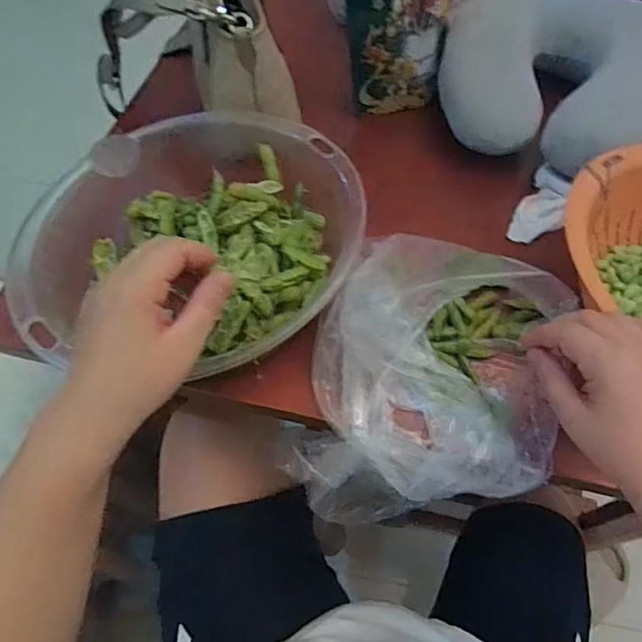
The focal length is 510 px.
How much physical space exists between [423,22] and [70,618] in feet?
1.92

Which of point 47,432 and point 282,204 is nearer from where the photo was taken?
point 47,432

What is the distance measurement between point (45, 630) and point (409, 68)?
1.876 feet

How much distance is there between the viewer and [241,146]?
1.634ft

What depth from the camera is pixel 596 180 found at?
41.6 cm

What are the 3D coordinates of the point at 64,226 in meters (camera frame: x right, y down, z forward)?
(-0.204, -0.074, 0.454)

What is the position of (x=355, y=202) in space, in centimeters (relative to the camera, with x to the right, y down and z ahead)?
(3.1, -9.6, 42.6)

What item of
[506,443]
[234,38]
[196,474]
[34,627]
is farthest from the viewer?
[196,474]

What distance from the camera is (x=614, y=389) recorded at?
28.3cm

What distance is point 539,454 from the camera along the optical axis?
0.39 m

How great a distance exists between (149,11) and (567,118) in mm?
388

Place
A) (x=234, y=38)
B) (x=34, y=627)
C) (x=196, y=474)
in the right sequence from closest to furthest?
(x=34, y=627) < (x=234, y=38) < (x=196, y=474)

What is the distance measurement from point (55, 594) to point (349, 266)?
0.28 metres

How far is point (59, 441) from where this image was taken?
0.974 ft

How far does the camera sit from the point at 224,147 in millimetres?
495

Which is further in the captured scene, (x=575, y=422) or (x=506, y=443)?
(x=506, y=443)

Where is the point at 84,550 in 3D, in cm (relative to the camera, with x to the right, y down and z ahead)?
(-13.5, 13.4, 30.8)

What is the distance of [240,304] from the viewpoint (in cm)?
39.6

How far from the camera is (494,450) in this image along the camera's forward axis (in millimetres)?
379

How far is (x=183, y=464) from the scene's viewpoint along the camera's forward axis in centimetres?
55.9

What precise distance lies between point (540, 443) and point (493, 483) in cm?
5.4

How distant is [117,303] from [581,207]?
349 mm

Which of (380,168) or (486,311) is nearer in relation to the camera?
(486,311)
